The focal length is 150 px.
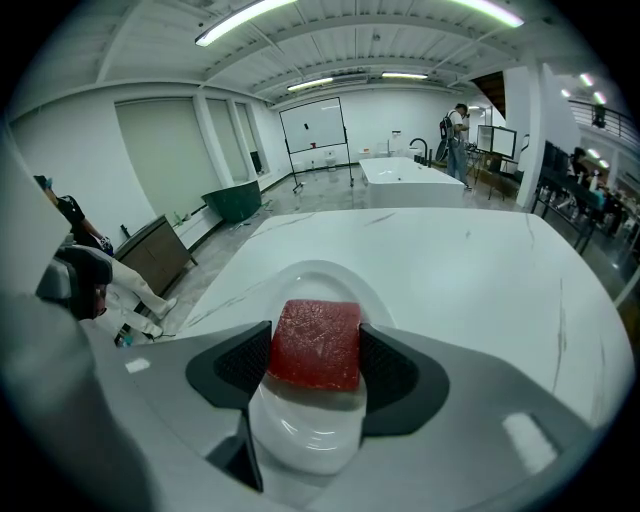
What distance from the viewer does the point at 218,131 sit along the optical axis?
2484mm

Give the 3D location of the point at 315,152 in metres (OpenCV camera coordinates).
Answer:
(-0.075, -3.146, 4.297)

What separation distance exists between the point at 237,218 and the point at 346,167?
3.912 metres

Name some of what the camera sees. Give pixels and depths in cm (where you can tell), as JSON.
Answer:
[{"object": "plate", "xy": [320, 269], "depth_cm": 17.4}, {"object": "meat", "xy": [315, 343]}]

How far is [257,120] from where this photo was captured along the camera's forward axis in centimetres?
339.1

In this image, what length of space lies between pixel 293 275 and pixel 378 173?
2551 millimetres

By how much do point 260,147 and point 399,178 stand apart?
401.9cm

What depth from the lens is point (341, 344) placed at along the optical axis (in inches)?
3.34

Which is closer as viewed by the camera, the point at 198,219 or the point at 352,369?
the point at 352,369

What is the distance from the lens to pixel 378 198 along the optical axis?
1.119 metres

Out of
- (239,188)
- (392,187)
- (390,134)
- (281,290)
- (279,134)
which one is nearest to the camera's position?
(281,290)

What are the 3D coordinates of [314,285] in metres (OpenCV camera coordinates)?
(-0.004, 0.037, 0.162)

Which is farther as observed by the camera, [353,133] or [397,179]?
[353,133]

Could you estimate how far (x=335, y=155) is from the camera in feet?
13.941

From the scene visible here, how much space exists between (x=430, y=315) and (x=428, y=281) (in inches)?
1.70

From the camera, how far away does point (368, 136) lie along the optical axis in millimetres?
4023

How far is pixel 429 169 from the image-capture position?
126.1 centimetres

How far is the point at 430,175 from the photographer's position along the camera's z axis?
120.8cm
